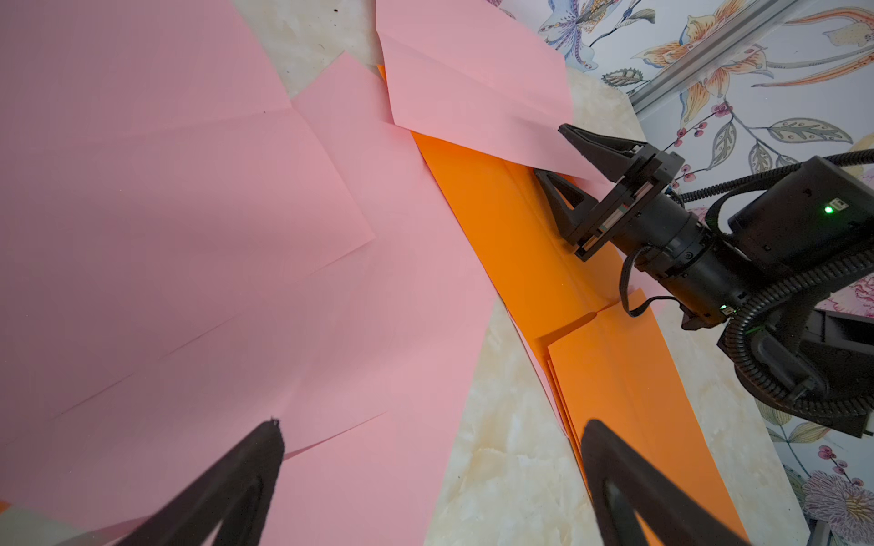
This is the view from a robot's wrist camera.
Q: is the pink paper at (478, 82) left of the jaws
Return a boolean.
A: False
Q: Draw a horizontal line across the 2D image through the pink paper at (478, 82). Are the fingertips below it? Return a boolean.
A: True.
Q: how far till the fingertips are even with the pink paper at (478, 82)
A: 32.4 cm ahead.
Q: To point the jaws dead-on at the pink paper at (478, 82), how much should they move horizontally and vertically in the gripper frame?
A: It's 5.0 cm right and 10.5 cm up in the gripper's frame.
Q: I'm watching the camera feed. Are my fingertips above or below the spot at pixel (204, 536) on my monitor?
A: The fingertips appear above the spot at pixel (204, 536) in the camera image.
